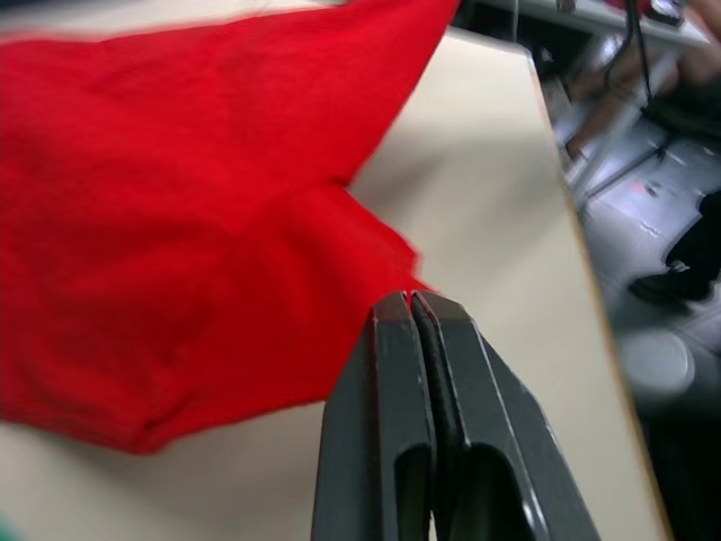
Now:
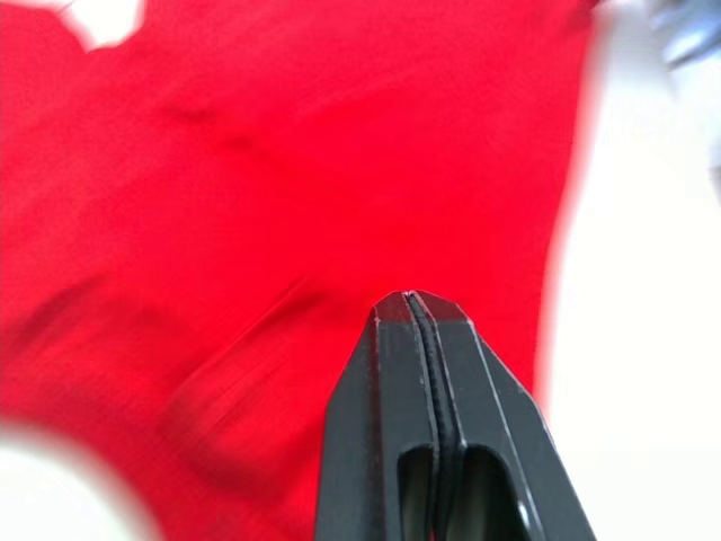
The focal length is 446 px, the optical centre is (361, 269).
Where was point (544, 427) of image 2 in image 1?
on the gripper
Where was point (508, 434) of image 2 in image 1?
on the gripper
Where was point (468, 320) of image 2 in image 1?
on the gripper
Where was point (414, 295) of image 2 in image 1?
on the gripper
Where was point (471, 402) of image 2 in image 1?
on the gripper
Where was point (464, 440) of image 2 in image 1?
on the gripper
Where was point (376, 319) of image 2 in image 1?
on the gripper
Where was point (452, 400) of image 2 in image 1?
on the gripper
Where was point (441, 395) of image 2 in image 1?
on the gripper
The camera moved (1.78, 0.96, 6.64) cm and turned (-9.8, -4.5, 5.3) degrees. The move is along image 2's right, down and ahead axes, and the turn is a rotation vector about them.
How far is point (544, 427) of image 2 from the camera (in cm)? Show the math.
Same point in image 1: it moves with the camera, so can't triangulate
Depth by eye ~ 6.0 cm
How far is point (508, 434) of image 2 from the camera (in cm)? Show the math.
Same point in image 1: it moves with the camera, so can't triangulate
Depth by eye ~ 5.8 cm
